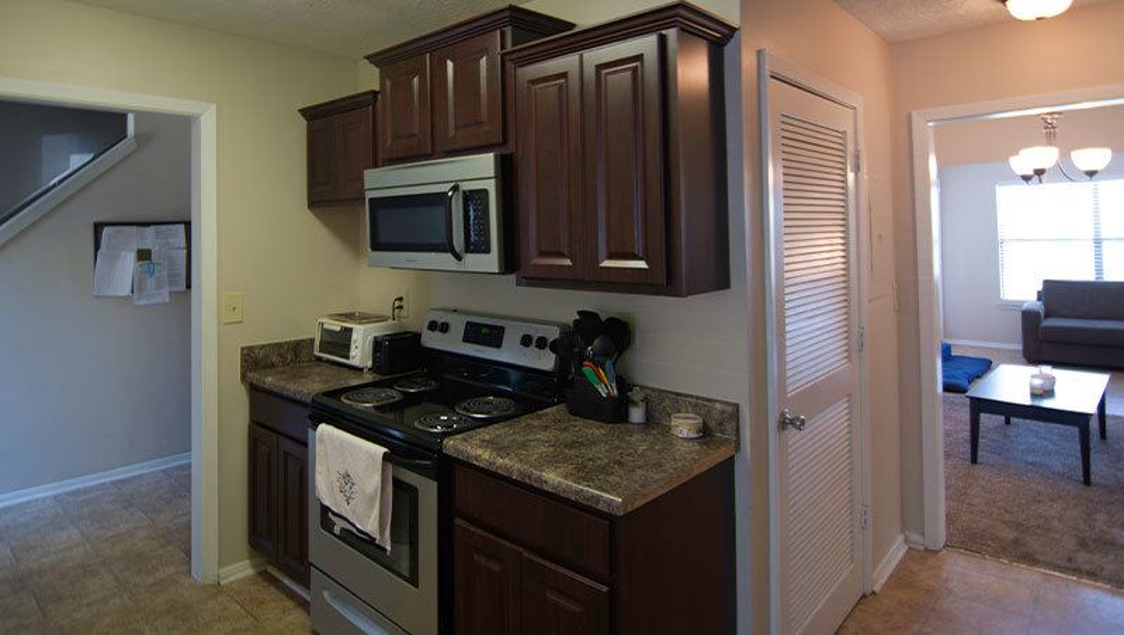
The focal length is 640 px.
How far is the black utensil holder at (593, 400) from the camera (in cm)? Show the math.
Edges: (566, 394), (627, 406)
Actual size ~ 19.8 cm
Size in pixels = sqrt((627 - 566)**2 + (406 - 394)**2) = 62 px
Depth = focal length * actual size / size in pixels = 640 * 19.8 / 62 = 204.4 cm
